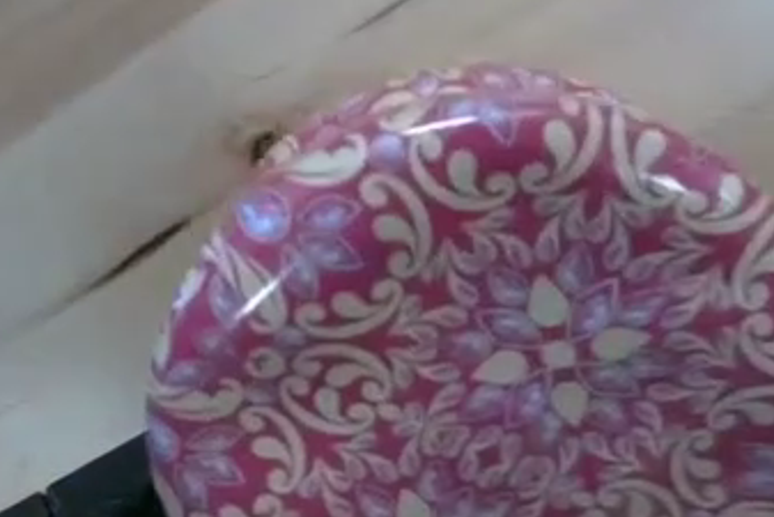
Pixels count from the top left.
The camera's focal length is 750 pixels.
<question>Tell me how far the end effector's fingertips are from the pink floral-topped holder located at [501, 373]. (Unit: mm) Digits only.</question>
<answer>47</answer>
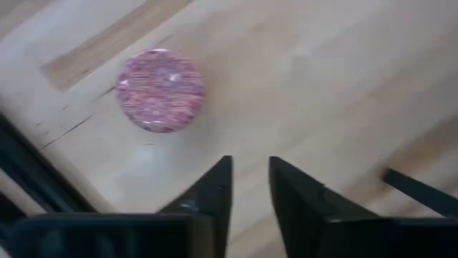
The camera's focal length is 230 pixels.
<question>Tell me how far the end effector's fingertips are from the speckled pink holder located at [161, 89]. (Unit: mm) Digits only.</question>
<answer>101</answer>
